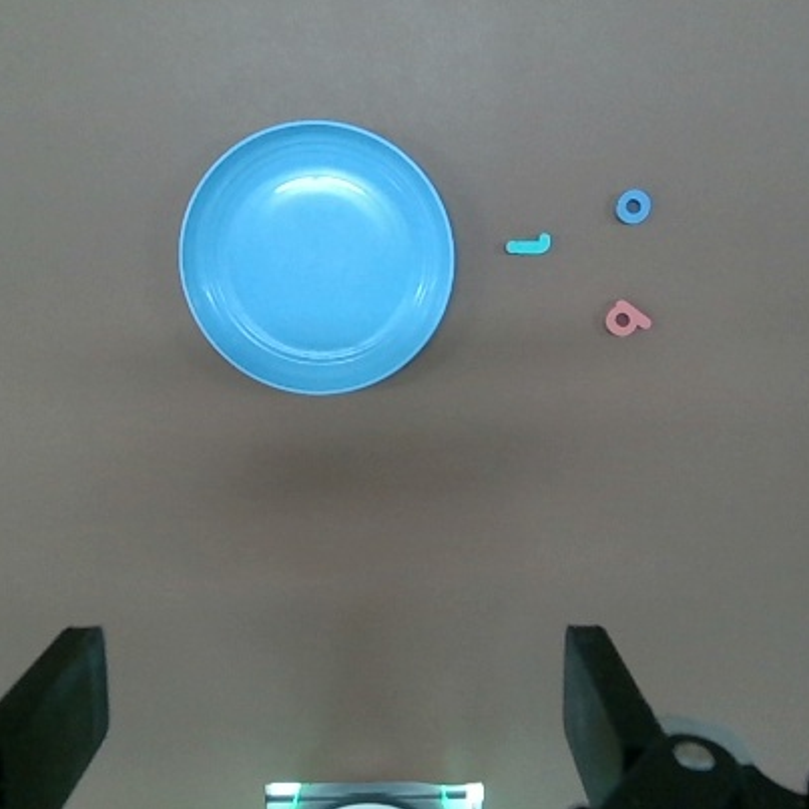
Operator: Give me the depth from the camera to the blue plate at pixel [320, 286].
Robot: About 58.3 cm
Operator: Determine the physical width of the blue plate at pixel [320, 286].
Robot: About 19.8 cm
